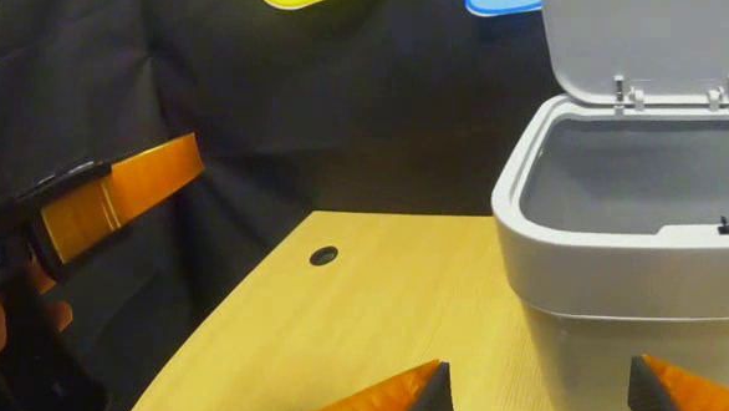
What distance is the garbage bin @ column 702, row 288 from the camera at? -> 10.3 cm.
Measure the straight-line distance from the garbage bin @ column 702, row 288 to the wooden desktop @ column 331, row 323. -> 44.1 cm.
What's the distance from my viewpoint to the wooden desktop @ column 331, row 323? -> 49.3 cm.
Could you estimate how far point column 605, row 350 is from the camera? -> 15.0 cm.
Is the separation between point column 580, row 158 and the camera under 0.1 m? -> No.
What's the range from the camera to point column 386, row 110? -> 54.9 cm.
